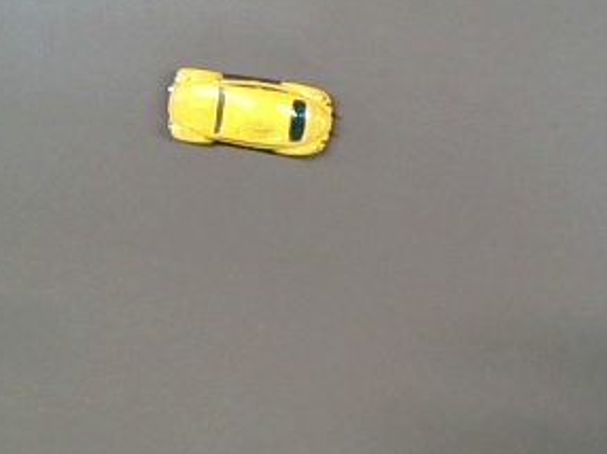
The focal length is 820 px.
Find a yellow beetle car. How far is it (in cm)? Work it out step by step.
Position in the image: (279, 117)
Edge pixels: (169, 102), (331, 123)
Size in the image = √((331 − 169)² + (123 − 102)²) = 163 px
Physical size ≈ 10.5 cm
Distance = focal length × physical size ÷ size in the image = 820 × 10.5 ÷ 163 = 52.8 cm
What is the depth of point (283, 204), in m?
0.555
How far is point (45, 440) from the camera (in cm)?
58.3
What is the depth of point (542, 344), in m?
0.558
